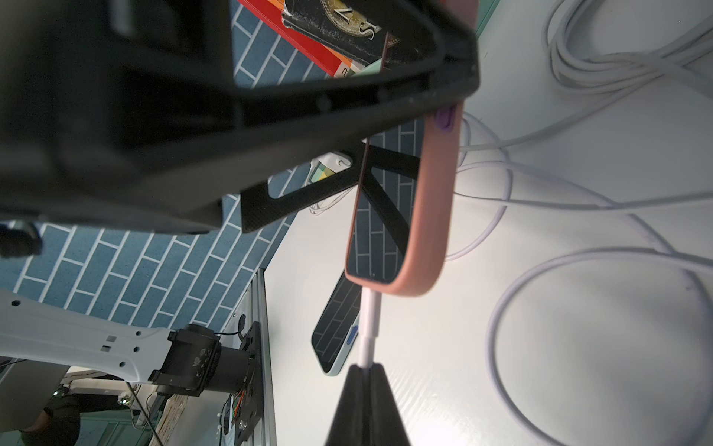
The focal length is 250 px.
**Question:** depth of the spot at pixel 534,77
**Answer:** I'd estimate 22.6 centimetres.

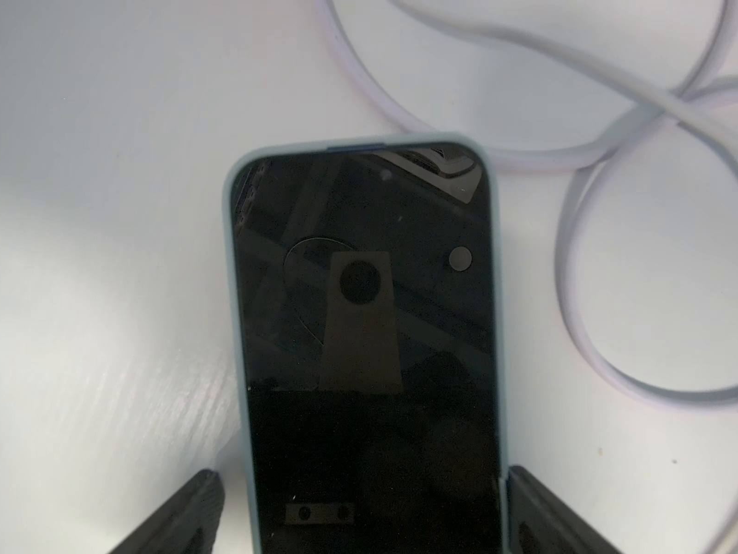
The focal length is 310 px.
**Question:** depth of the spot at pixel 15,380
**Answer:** I'd estimate 8.8 centimetres.

